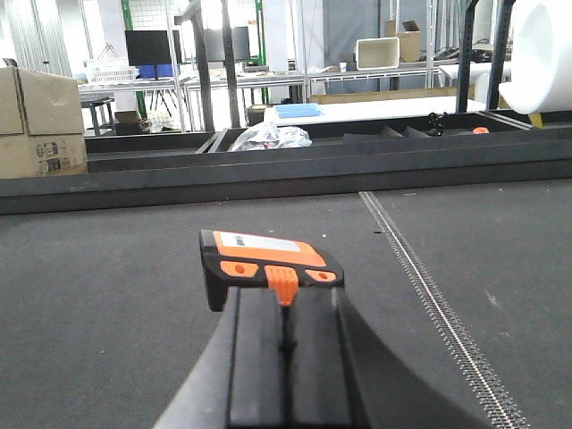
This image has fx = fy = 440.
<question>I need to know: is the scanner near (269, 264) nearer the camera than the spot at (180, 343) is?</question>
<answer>yep</answer>
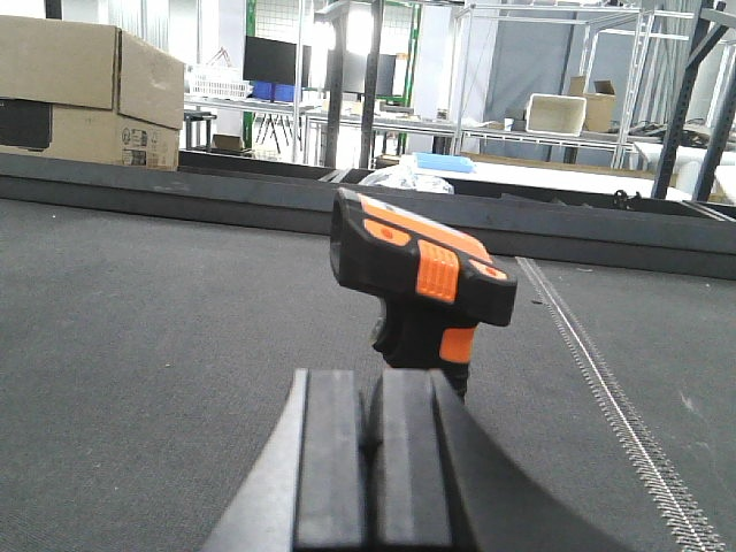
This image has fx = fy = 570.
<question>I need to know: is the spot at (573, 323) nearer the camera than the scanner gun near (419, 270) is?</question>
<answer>nope</answer>
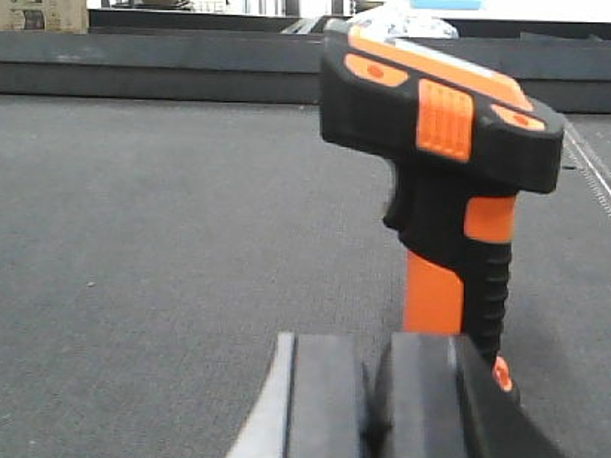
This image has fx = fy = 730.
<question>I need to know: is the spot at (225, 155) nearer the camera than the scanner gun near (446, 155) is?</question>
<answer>nope</answer>
